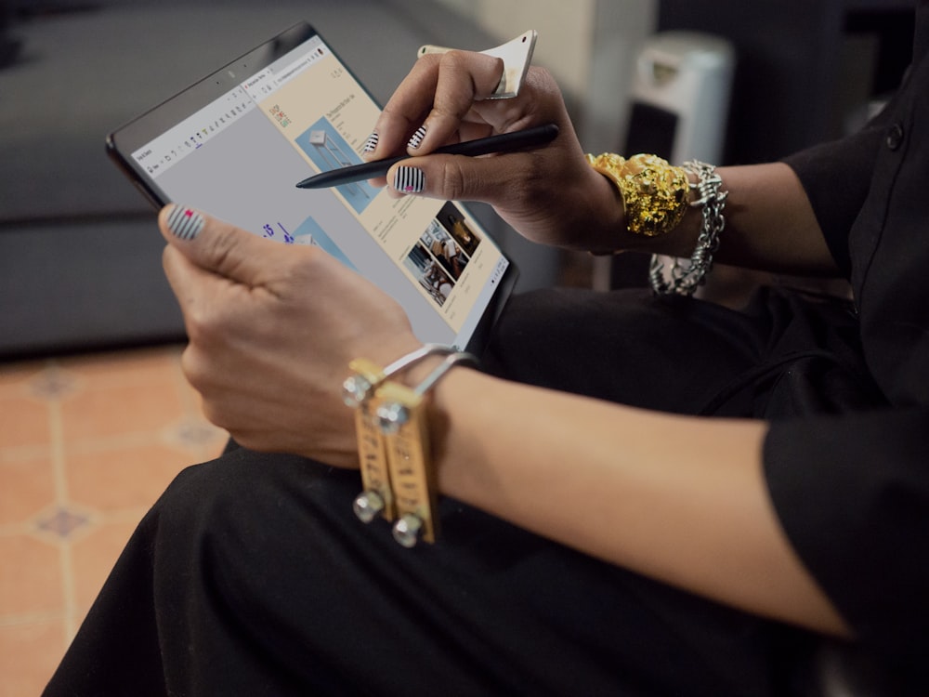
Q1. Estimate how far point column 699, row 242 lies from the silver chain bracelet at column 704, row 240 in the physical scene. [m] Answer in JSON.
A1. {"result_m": 0.004}

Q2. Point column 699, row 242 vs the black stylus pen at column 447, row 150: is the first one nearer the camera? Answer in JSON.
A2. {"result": false}

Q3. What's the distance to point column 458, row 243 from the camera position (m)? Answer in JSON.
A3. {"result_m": 0.768}

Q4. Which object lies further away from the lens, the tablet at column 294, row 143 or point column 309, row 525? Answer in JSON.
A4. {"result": "tablet at column 294, row 143"}

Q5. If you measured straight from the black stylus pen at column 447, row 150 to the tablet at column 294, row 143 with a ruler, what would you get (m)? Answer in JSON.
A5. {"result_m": 0.081}

